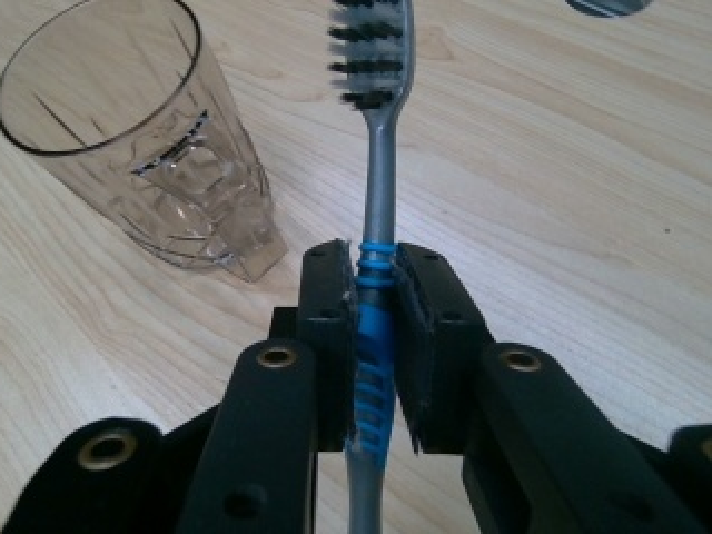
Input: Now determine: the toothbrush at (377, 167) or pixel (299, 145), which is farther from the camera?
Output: pixel (299, 145)
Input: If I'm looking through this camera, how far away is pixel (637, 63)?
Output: 25.9 cm
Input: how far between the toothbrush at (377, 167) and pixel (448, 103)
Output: 19.4 cm
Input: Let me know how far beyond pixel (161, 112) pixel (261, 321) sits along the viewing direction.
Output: 7.9 cm
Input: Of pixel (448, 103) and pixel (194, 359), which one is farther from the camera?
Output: pixel (448, 103)
